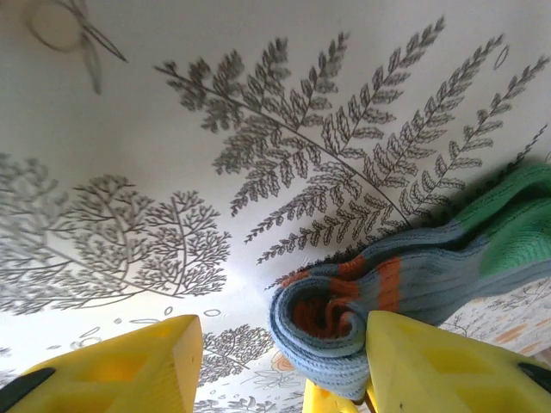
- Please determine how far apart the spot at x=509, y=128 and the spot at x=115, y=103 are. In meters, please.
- 0.104 meters
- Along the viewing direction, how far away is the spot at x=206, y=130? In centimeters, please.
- 6.6 centimeters
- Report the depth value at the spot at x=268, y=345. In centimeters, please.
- 15.8 centimeters
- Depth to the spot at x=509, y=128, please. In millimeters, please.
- 98 millimeters
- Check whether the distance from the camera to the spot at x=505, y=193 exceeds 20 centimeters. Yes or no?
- no
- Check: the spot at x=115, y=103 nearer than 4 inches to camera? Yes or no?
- yes
